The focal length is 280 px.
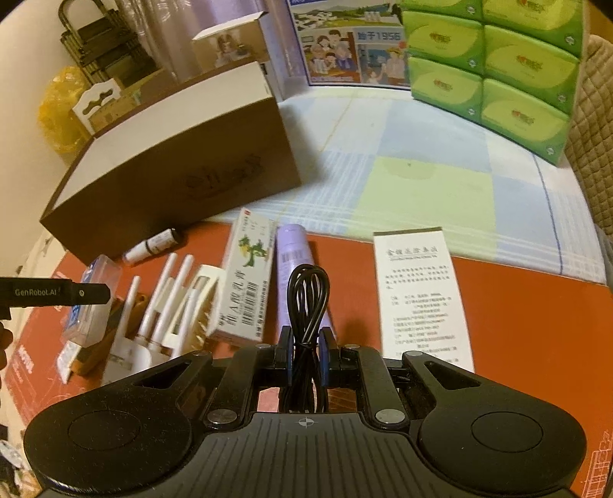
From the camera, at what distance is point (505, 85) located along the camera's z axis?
24.8 centimetres

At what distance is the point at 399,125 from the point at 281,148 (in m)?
0.20

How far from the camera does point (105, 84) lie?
3.373 ft

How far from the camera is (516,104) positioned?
0.25 meters

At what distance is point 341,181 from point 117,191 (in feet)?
0.84

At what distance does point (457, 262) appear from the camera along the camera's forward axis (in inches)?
9.10

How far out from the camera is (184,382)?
0.227 feet

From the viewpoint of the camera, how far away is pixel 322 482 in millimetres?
39

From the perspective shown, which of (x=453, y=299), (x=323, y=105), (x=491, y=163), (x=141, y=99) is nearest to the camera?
(x=453, y=299)

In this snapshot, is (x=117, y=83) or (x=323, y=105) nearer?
(x=323, y=105)

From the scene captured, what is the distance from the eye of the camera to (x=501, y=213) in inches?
9.67

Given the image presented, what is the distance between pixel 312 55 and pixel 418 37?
0.23m

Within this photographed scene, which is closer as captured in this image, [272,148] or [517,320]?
[517,320]

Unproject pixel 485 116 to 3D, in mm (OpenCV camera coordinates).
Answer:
(258, -214, 310)

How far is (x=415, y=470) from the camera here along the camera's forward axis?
4.0cm

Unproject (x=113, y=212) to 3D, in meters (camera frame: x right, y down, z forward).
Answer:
(-0.229, -0.064, 0.283)

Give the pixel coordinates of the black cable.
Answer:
(308, 298)

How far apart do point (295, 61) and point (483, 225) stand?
501 mm
